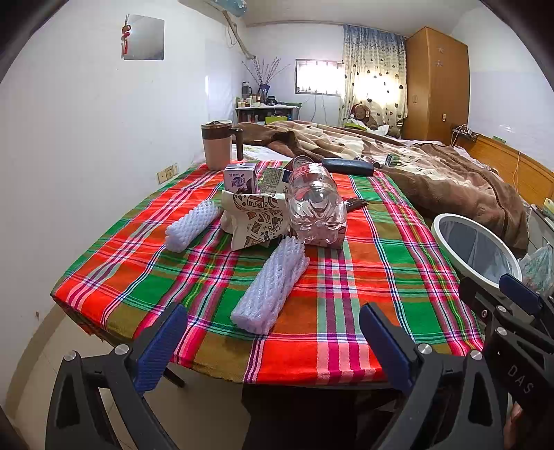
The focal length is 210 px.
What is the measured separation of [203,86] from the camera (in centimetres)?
149.9

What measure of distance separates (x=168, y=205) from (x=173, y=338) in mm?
355

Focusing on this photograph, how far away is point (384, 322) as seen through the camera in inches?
3.29

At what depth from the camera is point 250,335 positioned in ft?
0.548

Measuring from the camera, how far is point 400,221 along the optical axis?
0.325m

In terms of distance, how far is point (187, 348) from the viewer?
150 mm

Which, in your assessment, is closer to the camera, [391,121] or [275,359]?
[275,359]

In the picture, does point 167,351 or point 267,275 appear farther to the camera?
point 267,275

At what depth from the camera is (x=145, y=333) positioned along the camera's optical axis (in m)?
0.073

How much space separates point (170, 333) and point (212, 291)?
0.128 metres

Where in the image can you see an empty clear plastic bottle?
[317, 207]

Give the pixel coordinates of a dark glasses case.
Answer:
(348, 166)

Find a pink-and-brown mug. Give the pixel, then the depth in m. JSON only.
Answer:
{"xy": [217, 145], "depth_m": 0.513}

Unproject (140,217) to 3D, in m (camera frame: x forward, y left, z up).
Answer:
(0.344, 0.256, 0.048)

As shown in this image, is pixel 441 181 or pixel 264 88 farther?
pixel 264 88

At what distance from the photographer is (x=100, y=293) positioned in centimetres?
18.4

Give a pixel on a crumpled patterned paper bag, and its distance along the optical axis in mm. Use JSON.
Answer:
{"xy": [252, 218], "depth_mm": 265}

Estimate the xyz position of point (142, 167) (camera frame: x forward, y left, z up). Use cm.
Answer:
(115.4, 87.9, 50.2)

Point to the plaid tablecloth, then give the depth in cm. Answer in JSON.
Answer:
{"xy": [346, 298], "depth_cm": 20.2}

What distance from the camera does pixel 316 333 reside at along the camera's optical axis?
166mm

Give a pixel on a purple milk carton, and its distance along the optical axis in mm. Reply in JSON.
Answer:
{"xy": [241, 178], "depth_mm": 328}

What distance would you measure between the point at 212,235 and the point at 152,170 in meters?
1.314

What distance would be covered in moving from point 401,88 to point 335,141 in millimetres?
1960
